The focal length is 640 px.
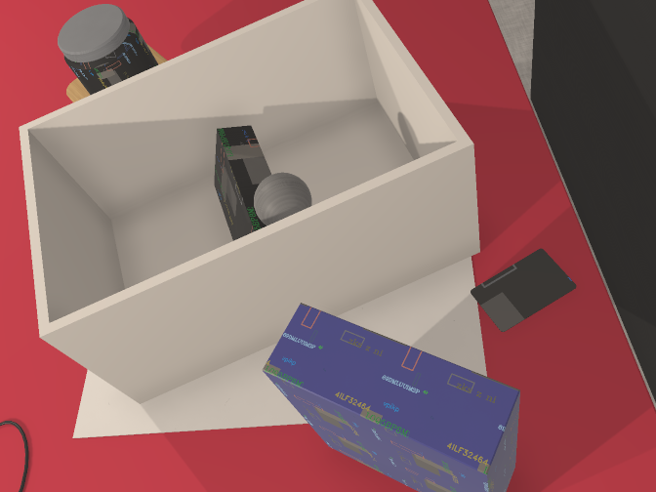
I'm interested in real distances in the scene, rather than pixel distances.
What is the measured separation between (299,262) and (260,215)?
0.219 feet

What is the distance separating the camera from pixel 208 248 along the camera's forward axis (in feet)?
2.39

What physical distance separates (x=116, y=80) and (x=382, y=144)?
310mm

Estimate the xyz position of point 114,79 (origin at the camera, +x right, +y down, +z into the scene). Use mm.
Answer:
(-238, -185, 709)

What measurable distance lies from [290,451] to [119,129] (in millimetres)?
383

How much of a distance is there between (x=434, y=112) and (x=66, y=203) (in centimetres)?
39.0

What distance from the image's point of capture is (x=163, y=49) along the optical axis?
3.119 ft

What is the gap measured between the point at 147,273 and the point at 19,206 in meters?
0.25

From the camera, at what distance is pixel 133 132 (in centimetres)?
69.8

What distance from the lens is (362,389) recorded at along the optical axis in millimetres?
396

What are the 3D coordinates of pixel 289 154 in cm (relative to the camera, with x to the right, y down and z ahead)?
(-4.7, -11.1, 77.6)

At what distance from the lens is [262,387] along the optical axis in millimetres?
627

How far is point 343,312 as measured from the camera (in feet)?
2.13

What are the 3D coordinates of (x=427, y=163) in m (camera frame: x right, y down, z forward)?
(0.079, -0.066, 0.510)

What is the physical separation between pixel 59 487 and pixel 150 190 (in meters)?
0.34

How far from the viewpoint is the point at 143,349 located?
57.3 cm

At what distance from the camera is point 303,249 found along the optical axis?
540 mm

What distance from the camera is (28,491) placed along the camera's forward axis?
62.7 centimetres
